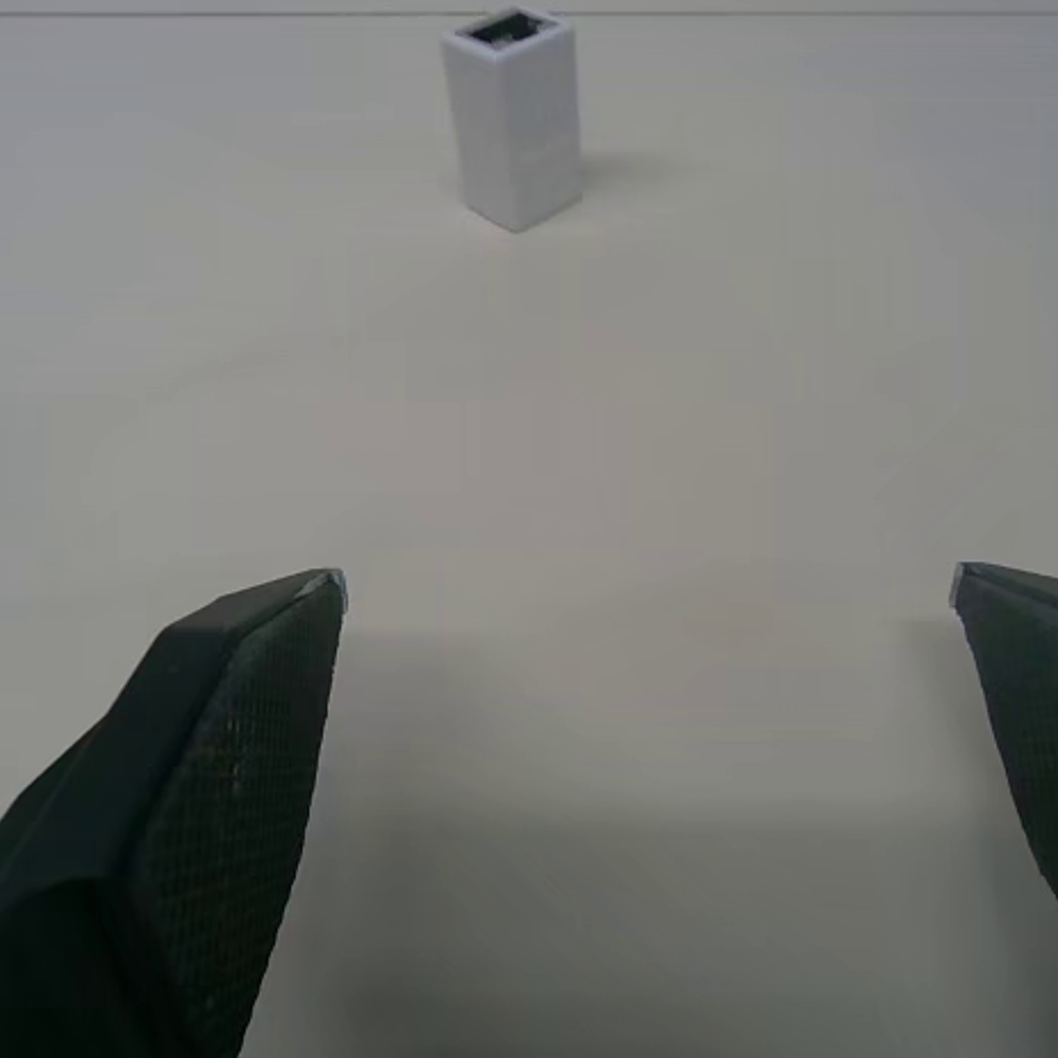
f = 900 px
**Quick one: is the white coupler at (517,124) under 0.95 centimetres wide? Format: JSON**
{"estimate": false}

